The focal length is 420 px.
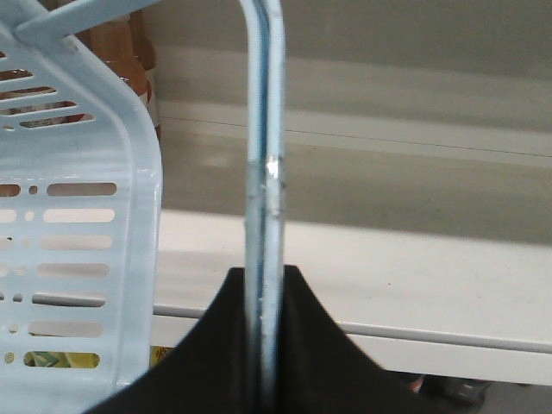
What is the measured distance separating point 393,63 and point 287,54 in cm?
14.1

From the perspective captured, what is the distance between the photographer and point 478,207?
521mm

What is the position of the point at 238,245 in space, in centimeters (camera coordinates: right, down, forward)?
(-2.8, 5.6, 42.3)

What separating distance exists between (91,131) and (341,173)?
0.394 m

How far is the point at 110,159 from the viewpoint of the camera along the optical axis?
0.226m

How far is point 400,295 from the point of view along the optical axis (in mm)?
381

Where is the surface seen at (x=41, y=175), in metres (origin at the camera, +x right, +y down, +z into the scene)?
(-0.127, -0.008, 0.240)

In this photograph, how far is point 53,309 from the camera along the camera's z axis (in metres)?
0.241

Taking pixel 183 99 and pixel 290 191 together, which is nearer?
pixel 290 191

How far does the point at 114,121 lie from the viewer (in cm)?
21.1

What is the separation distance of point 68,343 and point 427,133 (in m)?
0.546

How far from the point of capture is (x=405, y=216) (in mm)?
489

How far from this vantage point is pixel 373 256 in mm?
422

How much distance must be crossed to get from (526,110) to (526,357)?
0.378 m

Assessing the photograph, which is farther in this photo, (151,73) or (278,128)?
(151,73)

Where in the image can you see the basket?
(78, 216)

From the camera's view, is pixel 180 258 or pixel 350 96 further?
pixel 350 96

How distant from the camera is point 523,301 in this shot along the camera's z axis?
15.21 inches
